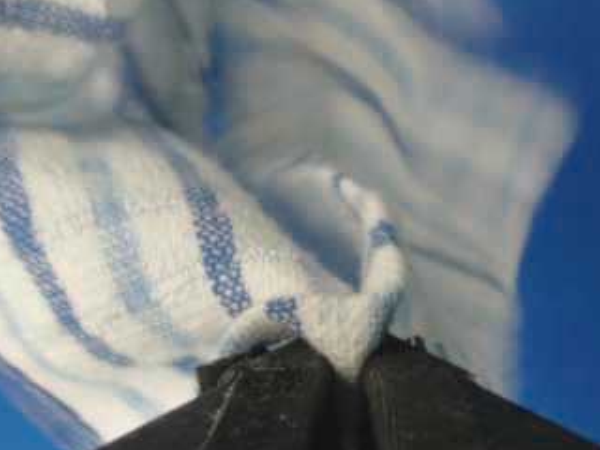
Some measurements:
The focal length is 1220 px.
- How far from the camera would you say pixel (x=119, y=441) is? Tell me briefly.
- Roughly 10.3 cm from the viewpoint.
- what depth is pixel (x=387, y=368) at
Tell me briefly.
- Close to 13.0 cm.
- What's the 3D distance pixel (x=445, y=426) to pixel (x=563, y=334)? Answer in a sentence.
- That's roughly 27.6 cm.
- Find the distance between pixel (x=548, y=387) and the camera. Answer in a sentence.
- Its depth is about 37.0 cm.
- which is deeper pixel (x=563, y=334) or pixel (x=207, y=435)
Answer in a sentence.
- Pixel (x=563, y=334) lies farther out.
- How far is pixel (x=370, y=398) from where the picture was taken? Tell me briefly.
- About 12.4 cm.
